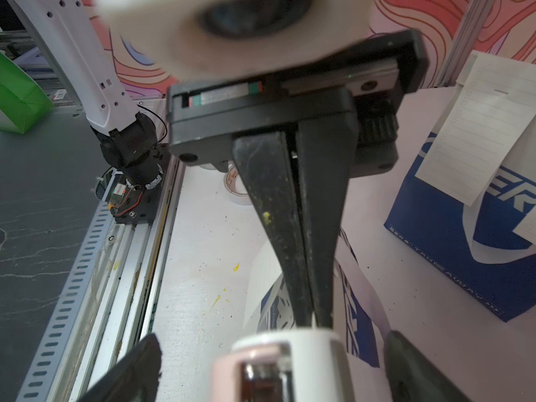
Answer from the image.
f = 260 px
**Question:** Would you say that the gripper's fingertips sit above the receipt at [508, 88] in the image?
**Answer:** No.

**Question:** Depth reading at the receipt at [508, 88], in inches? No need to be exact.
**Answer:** Roughly 11 inches.

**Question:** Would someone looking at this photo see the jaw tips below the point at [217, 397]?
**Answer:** No.

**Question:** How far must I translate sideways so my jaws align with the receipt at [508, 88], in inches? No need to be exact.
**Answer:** Right 9 inches.

